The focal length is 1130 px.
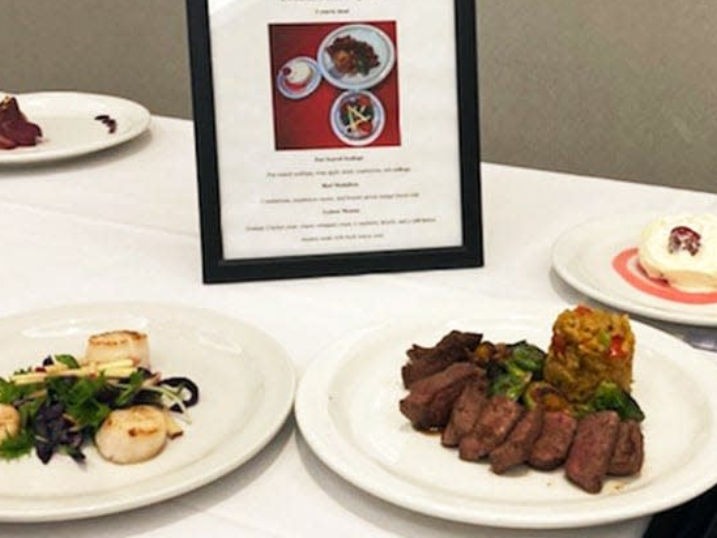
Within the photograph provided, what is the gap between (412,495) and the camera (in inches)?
31.5

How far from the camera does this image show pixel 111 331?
3.56 feet

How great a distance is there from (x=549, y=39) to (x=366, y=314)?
176cm

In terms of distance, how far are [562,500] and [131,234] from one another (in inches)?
28.1

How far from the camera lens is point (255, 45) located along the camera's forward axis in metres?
1.20

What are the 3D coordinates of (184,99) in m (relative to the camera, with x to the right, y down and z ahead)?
(-0.51, -0.50, 3.32)

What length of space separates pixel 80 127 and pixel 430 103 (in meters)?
0.71

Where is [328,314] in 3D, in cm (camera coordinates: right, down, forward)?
(-3, 5, 115)

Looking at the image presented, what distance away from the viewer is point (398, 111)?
4.03ft

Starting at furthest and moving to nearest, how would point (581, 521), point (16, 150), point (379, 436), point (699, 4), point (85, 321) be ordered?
point (699, 4), point (16, 150), point (85, 321), point (379, 436), point (581, 521)

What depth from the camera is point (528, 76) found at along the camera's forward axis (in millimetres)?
2810

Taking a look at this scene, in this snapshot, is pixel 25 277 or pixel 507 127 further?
pixel 507 127

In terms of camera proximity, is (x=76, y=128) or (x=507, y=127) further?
(x=507, y=127)

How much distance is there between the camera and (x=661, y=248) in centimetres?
118

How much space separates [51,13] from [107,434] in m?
2.80

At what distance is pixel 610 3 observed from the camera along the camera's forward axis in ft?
8.69

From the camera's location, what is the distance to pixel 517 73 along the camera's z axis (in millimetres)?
2822

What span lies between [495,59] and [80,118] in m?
1.35

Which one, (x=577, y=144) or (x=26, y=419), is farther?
(x=577, y=144)

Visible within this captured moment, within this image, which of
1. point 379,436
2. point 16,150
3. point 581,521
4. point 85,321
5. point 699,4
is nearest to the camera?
point 581,521

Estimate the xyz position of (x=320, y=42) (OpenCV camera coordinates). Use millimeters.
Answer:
(-41, -243, 1212)

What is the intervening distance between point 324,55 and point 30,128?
0.60m

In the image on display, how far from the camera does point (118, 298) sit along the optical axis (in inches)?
47.3
